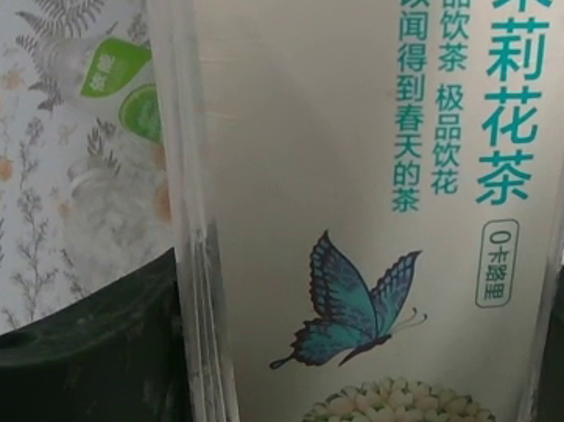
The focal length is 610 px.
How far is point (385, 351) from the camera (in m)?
0.078
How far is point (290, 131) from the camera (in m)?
0.069
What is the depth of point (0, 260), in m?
0.499
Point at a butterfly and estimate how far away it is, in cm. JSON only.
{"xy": [357, 316], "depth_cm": 7.6}
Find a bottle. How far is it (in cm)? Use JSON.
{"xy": [105, 75], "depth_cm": 41.5}
